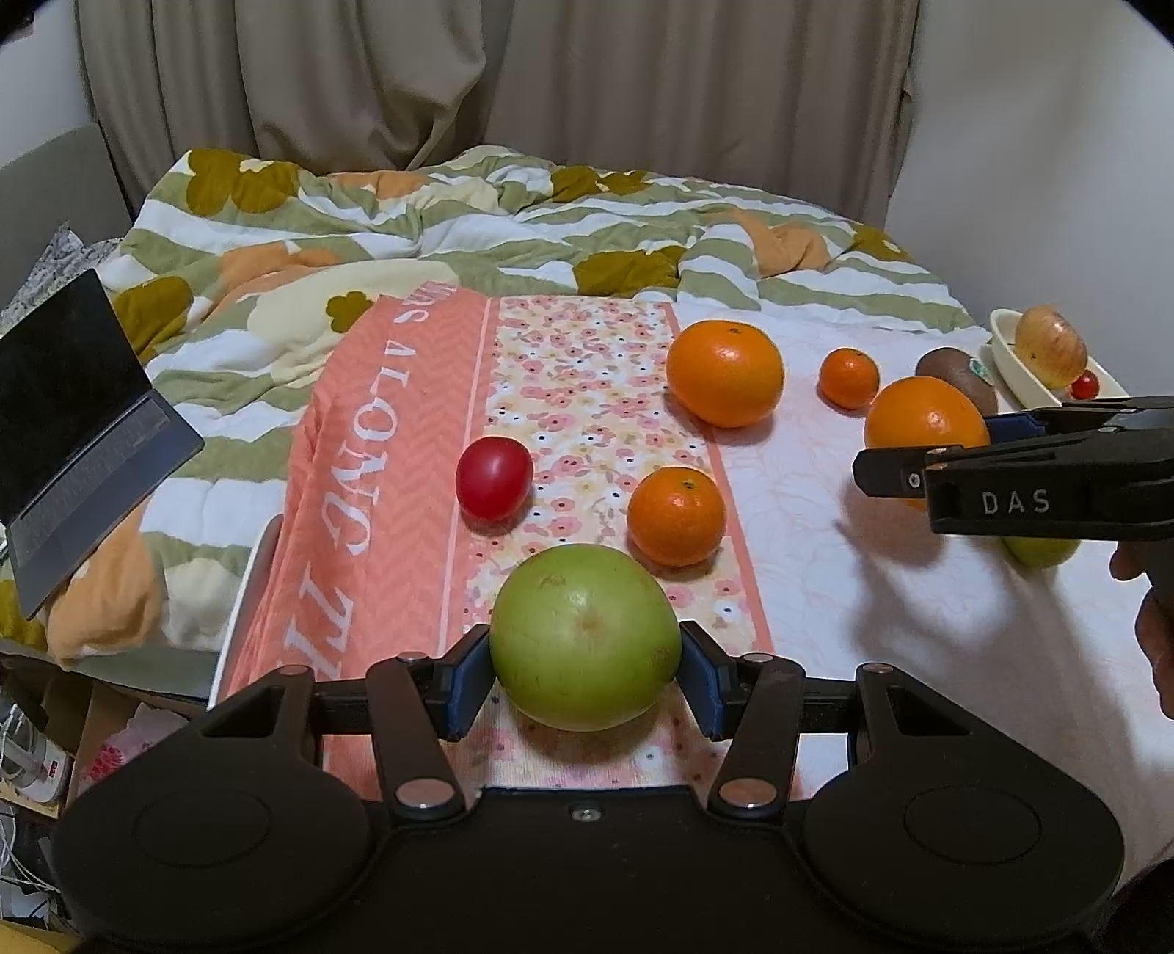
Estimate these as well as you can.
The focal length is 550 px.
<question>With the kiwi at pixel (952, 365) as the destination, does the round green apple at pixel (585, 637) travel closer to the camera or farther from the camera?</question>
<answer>Farther.</answer>
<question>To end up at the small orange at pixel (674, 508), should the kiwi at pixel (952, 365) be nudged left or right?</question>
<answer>Left.</answer>
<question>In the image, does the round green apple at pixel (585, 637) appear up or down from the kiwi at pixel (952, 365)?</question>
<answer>Down.</answer>
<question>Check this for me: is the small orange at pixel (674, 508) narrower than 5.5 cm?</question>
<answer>Yes.</answer>
